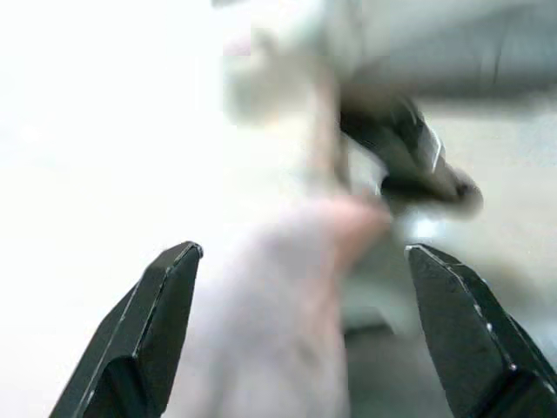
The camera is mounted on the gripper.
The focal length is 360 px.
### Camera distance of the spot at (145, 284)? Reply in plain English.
Roughly 8.1 centimetres from the viewpoint.

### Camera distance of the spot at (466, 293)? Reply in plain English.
Roughly 7.9 centimetres from the viewpoint.

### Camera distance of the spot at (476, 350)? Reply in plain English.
Roughly 7.3 centimetres from the viewpoint.

